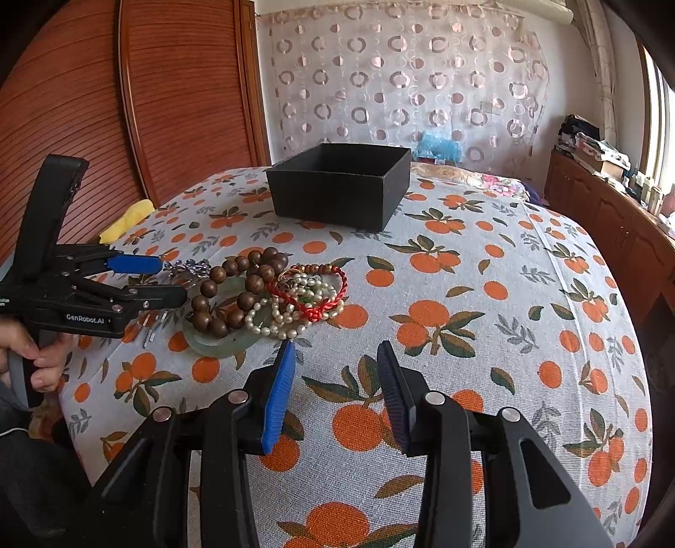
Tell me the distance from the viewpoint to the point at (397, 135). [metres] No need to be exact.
1.80 metres
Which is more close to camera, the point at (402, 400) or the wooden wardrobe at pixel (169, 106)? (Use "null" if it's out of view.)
the point at (402, 400)
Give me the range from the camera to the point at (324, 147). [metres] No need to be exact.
0.33 metres
